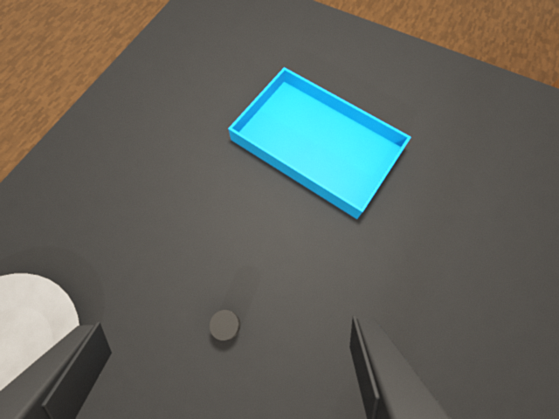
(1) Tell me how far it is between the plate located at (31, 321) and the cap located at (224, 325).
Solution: 24.3 cm
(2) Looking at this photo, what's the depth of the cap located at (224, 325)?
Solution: 36.7 cm
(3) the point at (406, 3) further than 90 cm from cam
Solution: yes
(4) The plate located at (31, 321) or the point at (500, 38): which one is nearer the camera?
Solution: the plate located at (31, 321)
